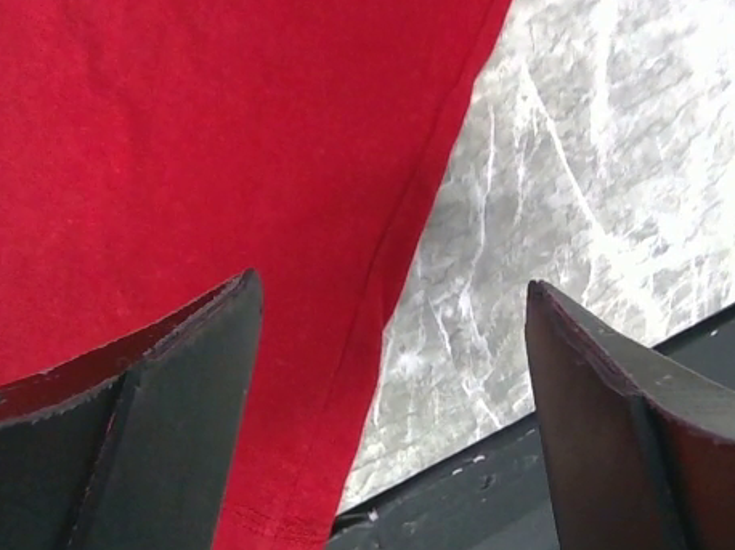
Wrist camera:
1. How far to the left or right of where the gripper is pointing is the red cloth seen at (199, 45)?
My estimate is 7.5 centimeters to the left.
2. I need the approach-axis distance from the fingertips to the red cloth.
The red cloth: 11.2 centimeters.
